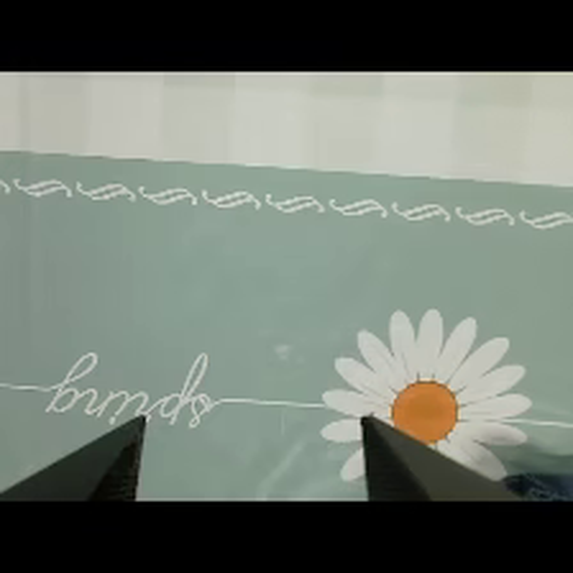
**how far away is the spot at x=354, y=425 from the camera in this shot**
roughly 0.345 m

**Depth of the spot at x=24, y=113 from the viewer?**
roughly 0.326 m

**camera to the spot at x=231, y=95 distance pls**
roughly 0.320 m

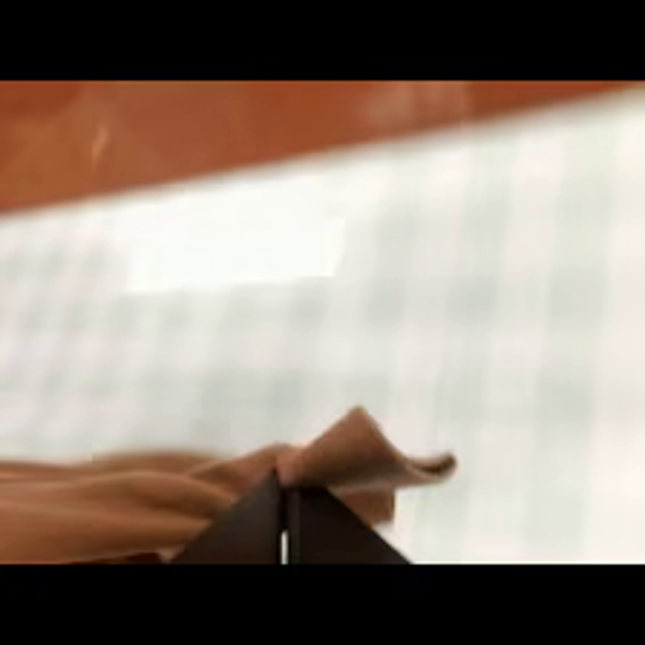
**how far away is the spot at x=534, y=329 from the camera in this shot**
roughly 0.512 m

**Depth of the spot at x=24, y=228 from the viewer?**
roughly 0.916 m

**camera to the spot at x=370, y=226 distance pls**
roughly 0.624 m

